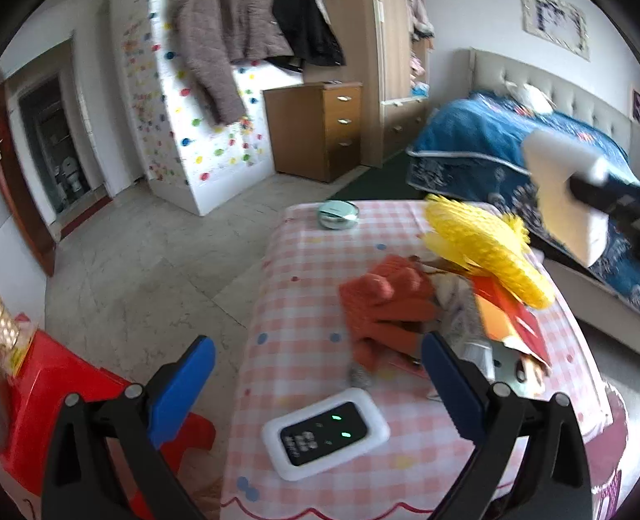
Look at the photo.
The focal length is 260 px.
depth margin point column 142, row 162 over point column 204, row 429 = 97 centimeters.
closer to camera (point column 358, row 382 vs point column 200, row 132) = Point column 358, row 382.
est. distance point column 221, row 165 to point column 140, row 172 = 167 centimeters.
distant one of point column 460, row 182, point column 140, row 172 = Point column 140, row 172.
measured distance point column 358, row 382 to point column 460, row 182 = 57 centimeters.
